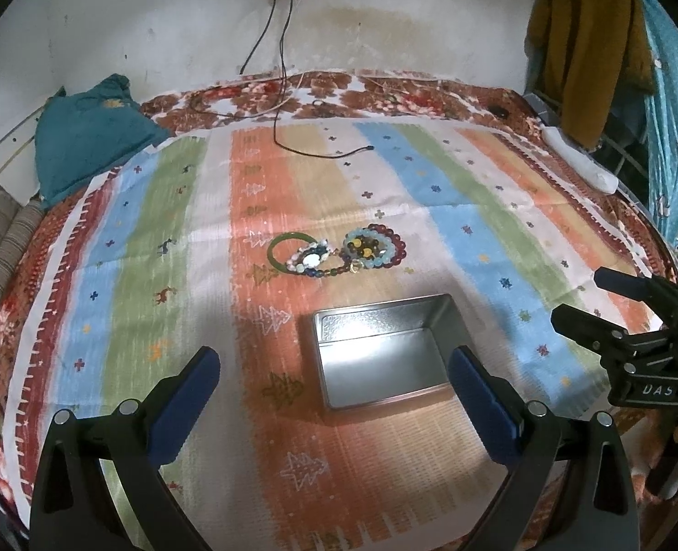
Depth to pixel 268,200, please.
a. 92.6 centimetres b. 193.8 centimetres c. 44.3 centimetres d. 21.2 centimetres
c
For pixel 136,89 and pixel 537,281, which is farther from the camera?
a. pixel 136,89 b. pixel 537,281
a
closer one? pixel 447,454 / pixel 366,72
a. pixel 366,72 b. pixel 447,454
b
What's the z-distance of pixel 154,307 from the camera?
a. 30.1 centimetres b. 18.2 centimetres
a
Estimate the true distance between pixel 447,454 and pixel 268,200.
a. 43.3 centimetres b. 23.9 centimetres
a
